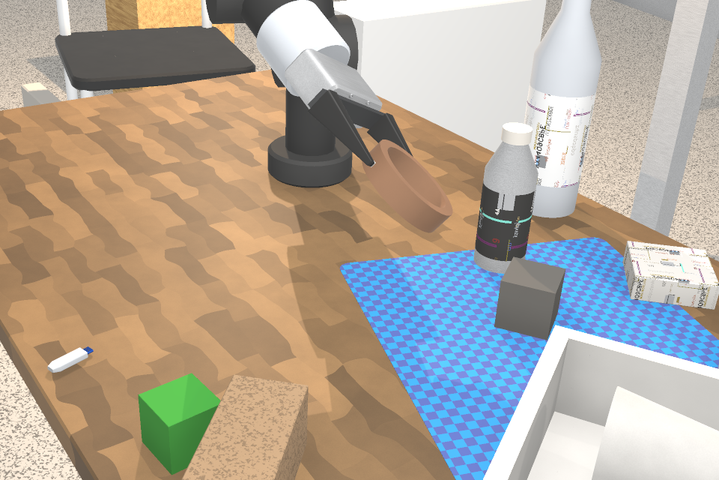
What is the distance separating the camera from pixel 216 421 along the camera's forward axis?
1.972ft

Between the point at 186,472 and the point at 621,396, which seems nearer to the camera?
the point at 186,472

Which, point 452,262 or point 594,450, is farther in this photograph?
point 452,262

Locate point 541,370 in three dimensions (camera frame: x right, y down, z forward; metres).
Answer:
(0.134, 0.096, 0.640)

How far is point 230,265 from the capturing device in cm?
90.5

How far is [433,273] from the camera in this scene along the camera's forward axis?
0.911 m

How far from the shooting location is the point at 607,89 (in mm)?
3639

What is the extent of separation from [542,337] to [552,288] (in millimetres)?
49

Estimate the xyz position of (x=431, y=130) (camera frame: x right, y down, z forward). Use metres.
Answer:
(0.107, -0.162, 1.288)

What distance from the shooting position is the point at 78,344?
0.769 m

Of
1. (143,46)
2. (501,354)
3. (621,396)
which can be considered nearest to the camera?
(621,396)

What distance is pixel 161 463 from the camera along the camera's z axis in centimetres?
64.2

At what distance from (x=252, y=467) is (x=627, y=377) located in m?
0.300

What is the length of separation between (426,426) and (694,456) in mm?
209

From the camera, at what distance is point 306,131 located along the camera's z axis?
1.071 meters

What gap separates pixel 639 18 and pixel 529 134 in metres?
4.346

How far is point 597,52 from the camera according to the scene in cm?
97.0
